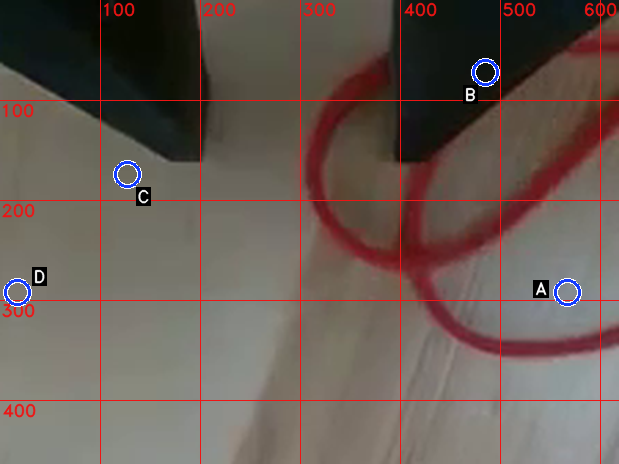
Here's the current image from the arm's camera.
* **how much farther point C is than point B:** 1.2 in
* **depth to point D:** 4.4 in
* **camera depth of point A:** 4.3 in
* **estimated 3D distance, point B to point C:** 2.0 in
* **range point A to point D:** 2.7 in
